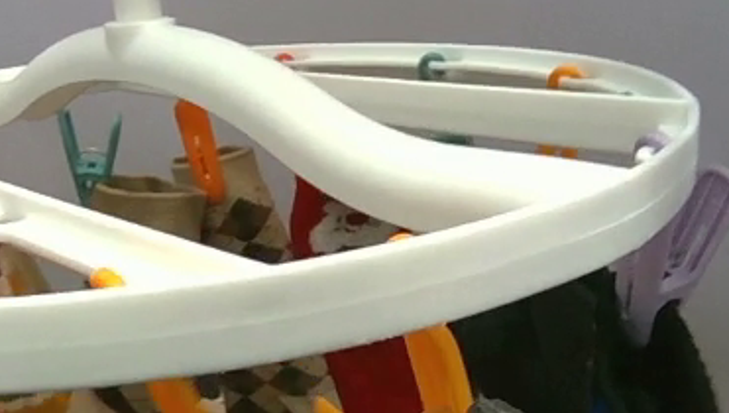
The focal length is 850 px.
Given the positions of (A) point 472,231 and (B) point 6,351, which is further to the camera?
(A) point 472,231

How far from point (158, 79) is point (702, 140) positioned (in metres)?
0.356

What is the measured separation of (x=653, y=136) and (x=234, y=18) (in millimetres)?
582

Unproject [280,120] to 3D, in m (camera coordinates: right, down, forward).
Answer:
(-0.022, -0.022, 0.223)

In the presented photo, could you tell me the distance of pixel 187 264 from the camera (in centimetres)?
17.2

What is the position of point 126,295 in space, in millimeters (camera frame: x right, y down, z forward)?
(-41, 15, 143)

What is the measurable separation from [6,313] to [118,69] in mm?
143

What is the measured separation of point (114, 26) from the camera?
0.886ft

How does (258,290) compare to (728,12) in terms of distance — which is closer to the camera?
(258,290)

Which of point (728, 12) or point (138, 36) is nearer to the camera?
point (138, 36)

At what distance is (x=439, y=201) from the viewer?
0.194 metres

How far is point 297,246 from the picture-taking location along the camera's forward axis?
0.479 meters

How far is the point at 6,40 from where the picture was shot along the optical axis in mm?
707

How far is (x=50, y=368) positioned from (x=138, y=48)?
0.145 metres

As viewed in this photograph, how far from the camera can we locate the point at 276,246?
0.482 metres

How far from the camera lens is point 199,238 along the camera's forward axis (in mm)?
464

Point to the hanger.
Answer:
[116,337]

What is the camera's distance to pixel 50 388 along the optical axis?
0.145 meters
